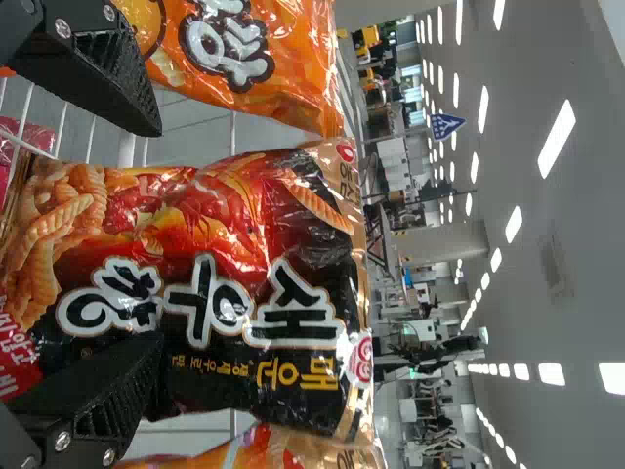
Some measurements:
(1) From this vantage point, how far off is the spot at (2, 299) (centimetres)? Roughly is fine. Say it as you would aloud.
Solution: sixteen centimetres
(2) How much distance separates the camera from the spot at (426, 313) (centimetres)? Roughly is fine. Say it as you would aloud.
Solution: five hundred eighty-one centimetres
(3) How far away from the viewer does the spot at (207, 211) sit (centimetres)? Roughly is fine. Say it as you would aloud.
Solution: nineteen centimetres
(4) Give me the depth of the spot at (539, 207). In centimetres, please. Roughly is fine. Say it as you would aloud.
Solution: four hundred twenty-seven centimetres
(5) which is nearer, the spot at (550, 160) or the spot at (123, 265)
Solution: the spot at (123, 265)
